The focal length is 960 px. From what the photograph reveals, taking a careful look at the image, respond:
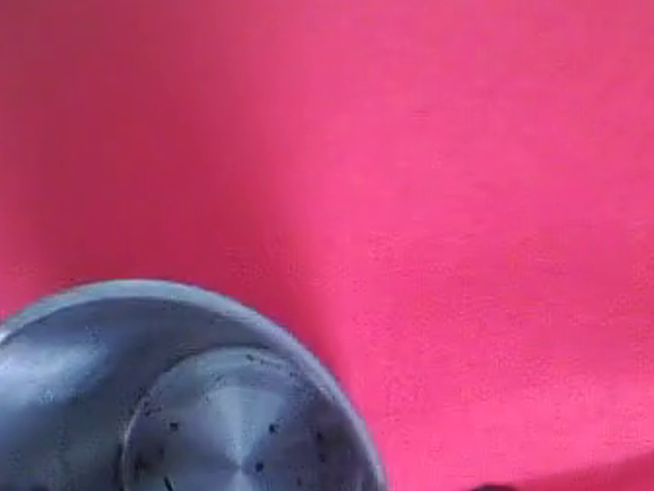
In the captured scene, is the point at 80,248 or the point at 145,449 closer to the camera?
the point at 145,449

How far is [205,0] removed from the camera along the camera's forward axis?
0.745 ft

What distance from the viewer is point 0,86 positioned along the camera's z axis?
0.230 meters

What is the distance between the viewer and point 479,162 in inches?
8.47

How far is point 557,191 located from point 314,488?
0.270 feet

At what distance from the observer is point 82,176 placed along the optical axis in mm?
225

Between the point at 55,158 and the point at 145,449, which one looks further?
the point at 55,158

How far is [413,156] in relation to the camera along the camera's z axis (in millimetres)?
217

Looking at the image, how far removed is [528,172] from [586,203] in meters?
0.014

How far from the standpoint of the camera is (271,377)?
0.192 m

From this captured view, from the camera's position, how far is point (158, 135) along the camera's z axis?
0.736 ft

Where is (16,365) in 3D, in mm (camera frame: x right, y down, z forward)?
(-45, 17, 136)

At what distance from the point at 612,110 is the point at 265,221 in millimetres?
78

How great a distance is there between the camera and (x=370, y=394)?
0.212 metres

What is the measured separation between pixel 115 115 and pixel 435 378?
96 mm

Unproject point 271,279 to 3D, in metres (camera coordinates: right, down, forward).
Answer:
(-0.013, 0.008, 0.218)

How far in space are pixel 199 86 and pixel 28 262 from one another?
0.191 feet

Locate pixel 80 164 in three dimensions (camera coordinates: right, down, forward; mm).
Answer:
(-59, -19, 226)

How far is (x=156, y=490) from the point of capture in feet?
0.621

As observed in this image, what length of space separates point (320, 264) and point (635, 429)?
0.075m
